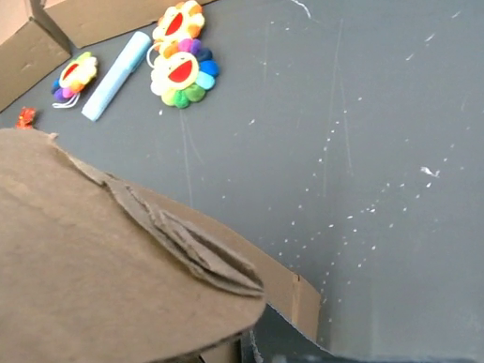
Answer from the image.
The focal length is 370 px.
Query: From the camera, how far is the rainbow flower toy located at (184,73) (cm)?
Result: 37.3 cm.
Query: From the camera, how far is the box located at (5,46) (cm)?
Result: 45.7 cm.
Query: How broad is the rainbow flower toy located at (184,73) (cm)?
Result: 7.2 cm.
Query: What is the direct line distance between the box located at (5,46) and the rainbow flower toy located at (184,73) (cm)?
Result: 26.4 cm.
